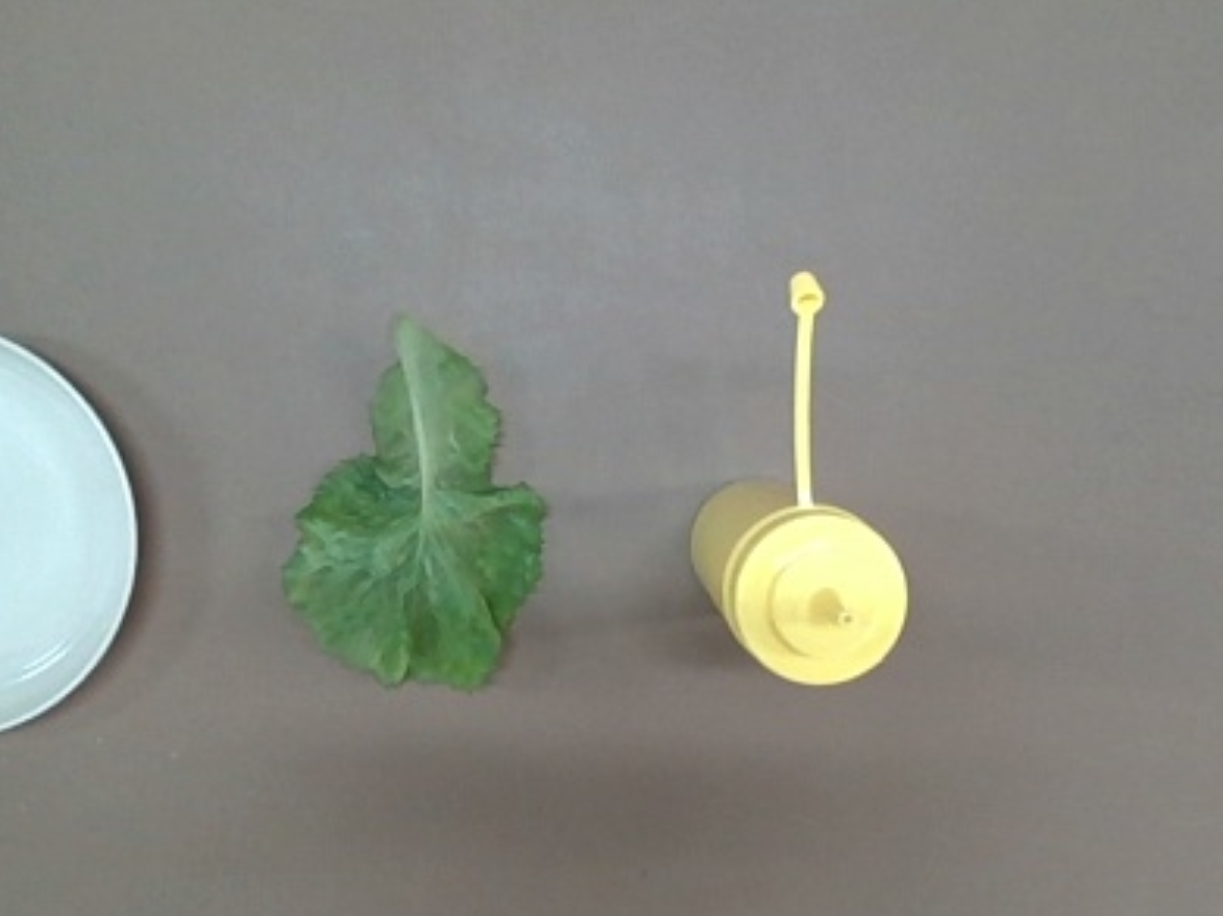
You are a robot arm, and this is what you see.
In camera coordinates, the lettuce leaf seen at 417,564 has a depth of 57.4 cm.
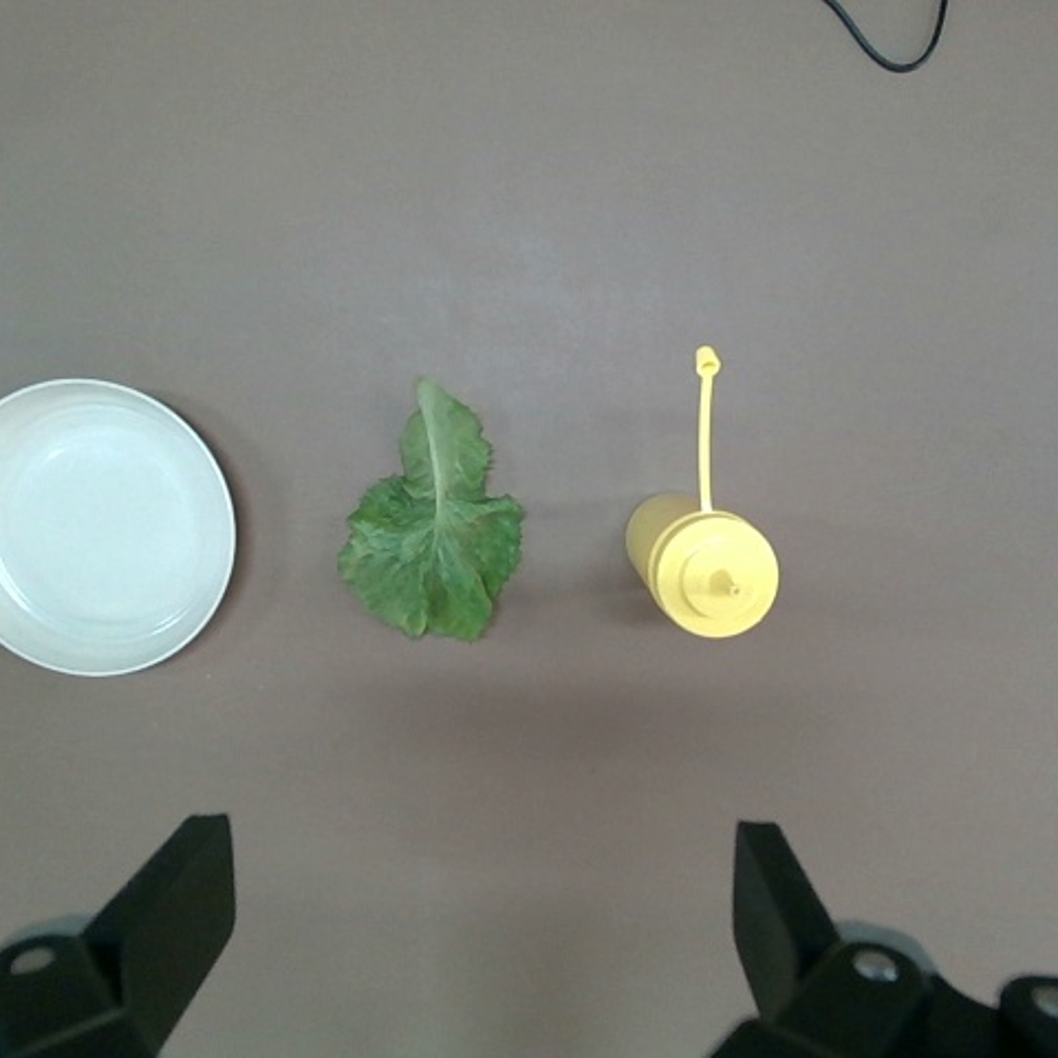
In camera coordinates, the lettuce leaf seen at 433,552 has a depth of 57.4 cm.
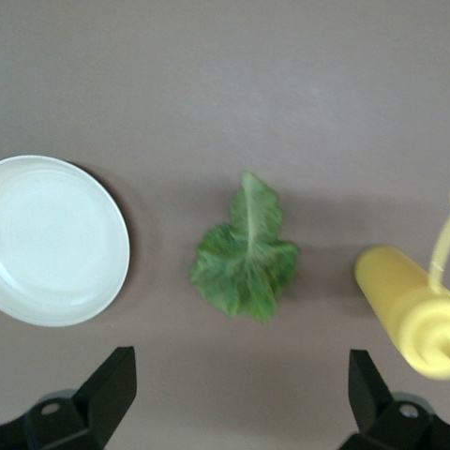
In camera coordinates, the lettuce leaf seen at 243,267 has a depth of 41.5 cm.
